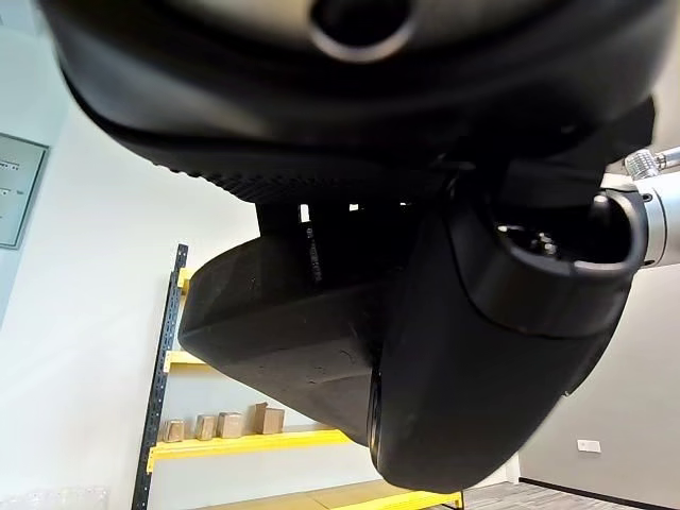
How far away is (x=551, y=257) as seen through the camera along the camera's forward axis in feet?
0.18

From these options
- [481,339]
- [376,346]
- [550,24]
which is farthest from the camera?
[376,346]

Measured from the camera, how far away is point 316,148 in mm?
55

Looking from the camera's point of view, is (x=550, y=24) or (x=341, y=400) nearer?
(x=550, y=24)

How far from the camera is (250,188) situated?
7.1 cm

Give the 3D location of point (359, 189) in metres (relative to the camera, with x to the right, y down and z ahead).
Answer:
(0.001, -0.017, 0.066)

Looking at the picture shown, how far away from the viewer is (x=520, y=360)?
6.3 centimetres

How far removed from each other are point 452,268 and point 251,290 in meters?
0.06

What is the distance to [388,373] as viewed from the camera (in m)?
0.08

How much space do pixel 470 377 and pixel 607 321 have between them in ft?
0.09

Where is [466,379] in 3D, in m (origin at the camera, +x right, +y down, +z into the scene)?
(0.024, 0.023, 0.069)

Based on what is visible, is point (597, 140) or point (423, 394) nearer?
point (597, 140)

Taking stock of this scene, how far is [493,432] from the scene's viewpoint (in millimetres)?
75

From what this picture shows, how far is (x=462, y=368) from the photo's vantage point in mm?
68

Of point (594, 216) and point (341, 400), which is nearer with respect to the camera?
point (594, 216)

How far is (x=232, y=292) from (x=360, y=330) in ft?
0.14

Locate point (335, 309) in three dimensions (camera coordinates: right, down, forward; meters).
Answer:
(-0.005, 0.010, 0.084)

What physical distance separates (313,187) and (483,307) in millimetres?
41

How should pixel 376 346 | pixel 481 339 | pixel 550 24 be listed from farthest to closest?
pixel 376 346, pixel 481 339, pixel 550 24

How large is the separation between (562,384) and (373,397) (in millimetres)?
51

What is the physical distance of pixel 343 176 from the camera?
60 millimetres

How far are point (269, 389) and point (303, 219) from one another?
0.196 feet

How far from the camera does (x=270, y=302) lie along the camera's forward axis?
0.09m
